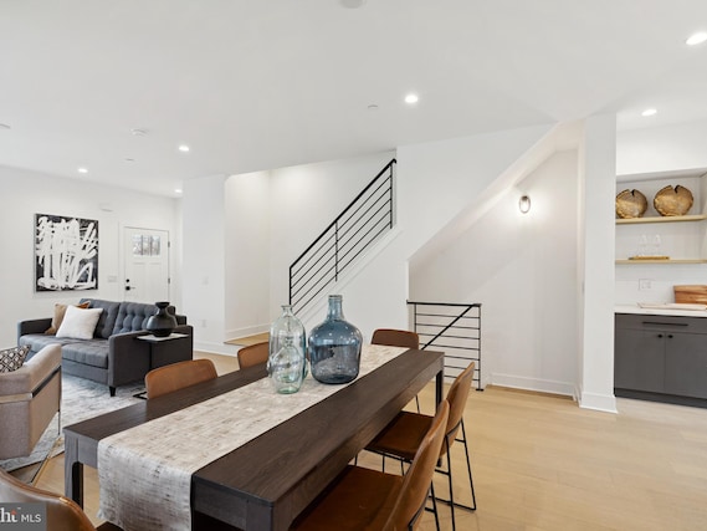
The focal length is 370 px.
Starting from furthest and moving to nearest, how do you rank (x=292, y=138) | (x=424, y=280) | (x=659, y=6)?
1. (x=424, y=280)
2. (x=292, y=138)
3. (x=659, y=6)

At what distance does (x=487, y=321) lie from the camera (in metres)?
4.58

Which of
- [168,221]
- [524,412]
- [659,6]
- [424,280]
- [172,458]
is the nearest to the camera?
[172,458]

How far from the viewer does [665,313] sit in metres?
3.55

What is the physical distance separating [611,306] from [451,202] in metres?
1.80

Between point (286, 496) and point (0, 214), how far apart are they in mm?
6879

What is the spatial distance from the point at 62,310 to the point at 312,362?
15.4ft

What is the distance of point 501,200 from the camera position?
448 centimetres

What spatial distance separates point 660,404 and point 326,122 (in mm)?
4283

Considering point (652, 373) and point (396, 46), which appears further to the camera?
point (652, 373)

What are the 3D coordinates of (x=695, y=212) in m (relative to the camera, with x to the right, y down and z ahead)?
(3.64, -0.57, 3.89)

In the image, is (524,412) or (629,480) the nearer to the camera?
(629,480)

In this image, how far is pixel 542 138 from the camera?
3624 millimetres

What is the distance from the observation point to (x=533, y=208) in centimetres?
434

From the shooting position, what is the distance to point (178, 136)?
4.09 metres

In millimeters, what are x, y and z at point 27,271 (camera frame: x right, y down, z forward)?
(-4977, 95, 5726)

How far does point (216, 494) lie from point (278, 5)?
2275 mm

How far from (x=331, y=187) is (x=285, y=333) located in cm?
478

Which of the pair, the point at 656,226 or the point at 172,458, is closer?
the point at 172,458

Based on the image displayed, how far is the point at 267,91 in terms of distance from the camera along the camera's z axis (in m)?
3.03

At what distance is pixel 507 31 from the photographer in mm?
2225

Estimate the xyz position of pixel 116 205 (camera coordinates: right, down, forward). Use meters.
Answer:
(-4.32, -1.09, 6.80)

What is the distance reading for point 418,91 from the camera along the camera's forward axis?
2.99 meters
